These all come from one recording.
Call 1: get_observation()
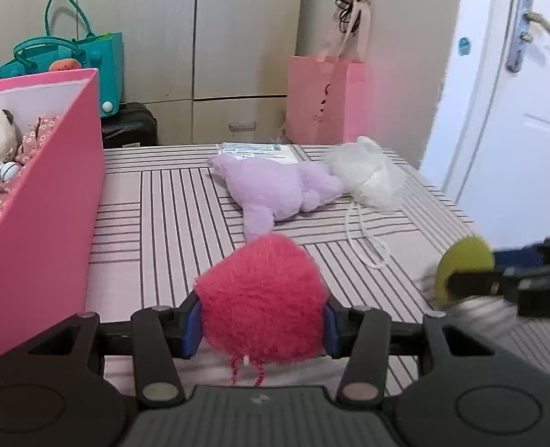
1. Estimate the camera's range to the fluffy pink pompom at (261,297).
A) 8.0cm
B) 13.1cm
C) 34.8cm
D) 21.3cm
B
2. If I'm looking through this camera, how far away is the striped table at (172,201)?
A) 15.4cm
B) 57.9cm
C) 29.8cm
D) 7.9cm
C
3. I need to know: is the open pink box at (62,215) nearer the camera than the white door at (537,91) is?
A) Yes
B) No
A
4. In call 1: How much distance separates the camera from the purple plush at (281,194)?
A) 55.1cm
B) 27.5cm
B
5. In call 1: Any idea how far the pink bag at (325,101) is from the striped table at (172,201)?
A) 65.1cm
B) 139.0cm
A
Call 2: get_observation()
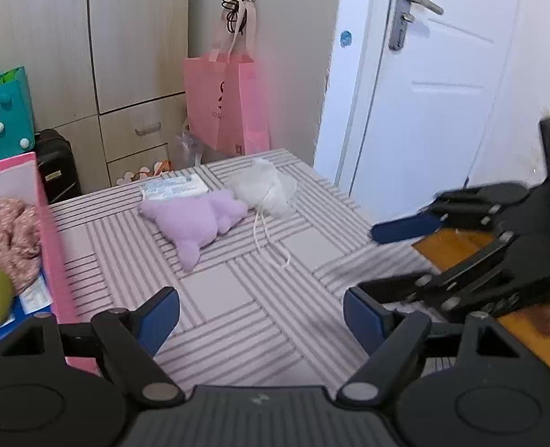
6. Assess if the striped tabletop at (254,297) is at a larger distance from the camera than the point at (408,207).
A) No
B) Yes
A
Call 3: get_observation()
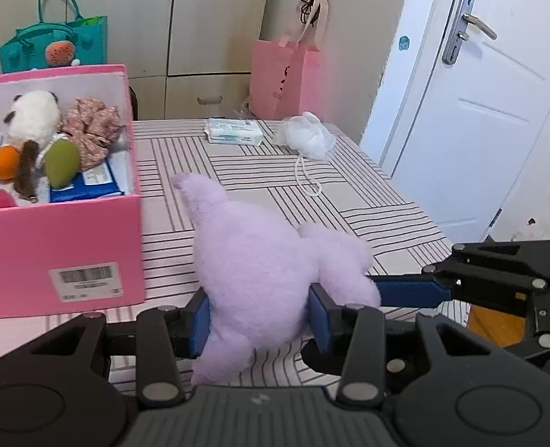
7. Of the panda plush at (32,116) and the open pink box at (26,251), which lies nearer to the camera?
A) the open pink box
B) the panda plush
A
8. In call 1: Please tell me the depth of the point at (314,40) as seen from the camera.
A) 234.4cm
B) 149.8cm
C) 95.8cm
C
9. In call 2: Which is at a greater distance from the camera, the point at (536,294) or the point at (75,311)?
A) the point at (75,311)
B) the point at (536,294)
A
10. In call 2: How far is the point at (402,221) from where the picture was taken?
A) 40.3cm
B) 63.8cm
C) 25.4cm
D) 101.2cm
C
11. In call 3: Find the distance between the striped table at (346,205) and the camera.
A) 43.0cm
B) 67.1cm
A
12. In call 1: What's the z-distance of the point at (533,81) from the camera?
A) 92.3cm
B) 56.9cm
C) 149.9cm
B
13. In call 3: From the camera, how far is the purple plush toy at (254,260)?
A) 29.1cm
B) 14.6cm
B
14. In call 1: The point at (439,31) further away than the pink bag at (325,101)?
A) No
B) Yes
A
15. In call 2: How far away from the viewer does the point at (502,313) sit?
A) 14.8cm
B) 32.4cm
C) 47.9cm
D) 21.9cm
A
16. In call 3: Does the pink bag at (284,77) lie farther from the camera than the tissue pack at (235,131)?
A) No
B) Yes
B
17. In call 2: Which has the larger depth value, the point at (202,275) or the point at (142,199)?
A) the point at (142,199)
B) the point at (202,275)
A
